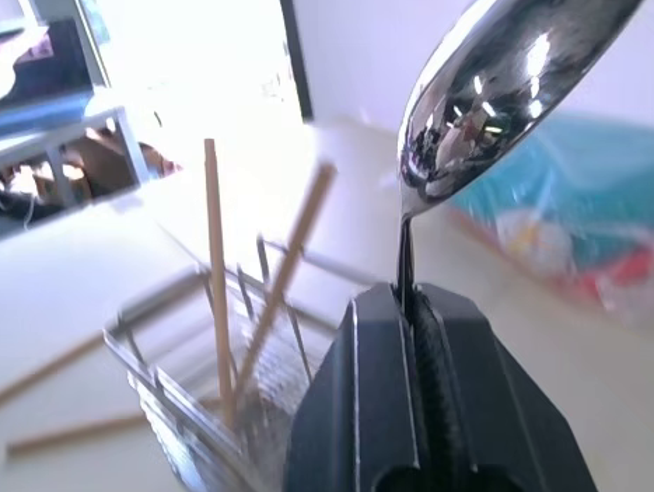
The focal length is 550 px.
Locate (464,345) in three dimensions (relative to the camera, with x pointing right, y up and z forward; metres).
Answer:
(0.018, -0.013, 0.072)

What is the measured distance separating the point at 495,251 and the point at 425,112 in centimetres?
45.6

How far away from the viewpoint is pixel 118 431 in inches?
16.78

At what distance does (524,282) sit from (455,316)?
0.45m

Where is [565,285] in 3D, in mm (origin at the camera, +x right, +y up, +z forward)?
(204, -34, 473)

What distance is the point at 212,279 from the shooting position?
327 millimetres

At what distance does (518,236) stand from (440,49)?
0.39 metres

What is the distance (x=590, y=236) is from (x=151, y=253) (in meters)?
0.49

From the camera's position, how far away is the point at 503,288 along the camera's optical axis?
495mm

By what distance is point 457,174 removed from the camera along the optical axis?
0.346ft

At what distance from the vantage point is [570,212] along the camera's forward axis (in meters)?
0.47

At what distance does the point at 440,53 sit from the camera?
0.11m

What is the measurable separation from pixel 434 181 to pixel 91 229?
760mm

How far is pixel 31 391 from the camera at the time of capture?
0.49 m

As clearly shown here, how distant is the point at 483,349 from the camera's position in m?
0.07

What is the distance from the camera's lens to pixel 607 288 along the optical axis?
45.5 cm

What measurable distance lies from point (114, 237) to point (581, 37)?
2.391 feet

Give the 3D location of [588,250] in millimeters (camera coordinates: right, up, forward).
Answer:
(224, -4, 474)
